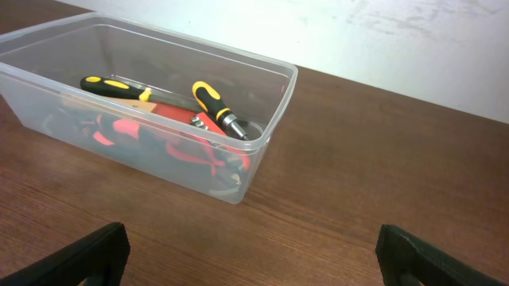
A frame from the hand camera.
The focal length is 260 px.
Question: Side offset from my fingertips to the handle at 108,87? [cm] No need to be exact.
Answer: 21 centimeters left.

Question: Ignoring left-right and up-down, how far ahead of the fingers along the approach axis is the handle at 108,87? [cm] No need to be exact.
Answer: 30 centimeters.

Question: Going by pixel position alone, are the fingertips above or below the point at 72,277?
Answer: Above.

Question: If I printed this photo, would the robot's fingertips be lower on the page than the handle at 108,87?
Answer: Yes.

